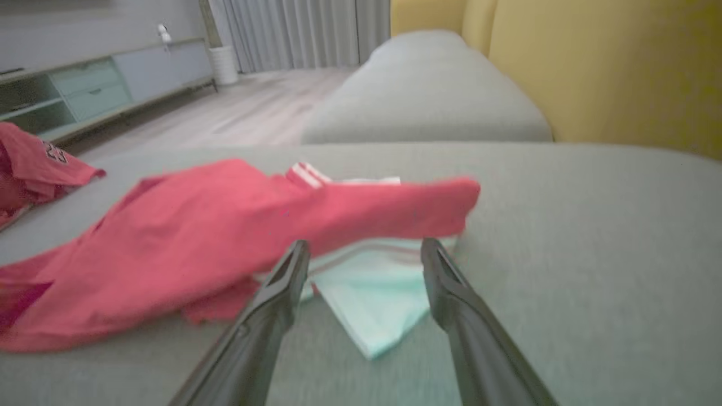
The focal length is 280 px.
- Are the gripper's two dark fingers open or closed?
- Open
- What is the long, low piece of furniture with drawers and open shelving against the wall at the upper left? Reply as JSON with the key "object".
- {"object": "cabinet"}
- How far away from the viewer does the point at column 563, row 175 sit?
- 29.3 centimeters.
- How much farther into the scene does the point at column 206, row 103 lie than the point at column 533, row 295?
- 231.7 centimeters.
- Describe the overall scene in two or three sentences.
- A gripper with two dark fingers is held over a grey-green upholstered surface where red and mint-coloured fabric lies loosely. Yellow cushioned upholstery rises at the upper right. In the background are a low cabinet, a white plant pot, grey curtains and a light wood-look floor.
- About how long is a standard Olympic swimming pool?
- 50 metres
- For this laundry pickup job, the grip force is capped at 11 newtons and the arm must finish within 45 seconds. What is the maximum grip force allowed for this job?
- 11 newtons
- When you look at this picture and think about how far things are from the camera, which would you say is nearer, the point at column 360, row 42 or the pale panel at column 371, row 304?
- The pale panel at column 371, row 304.
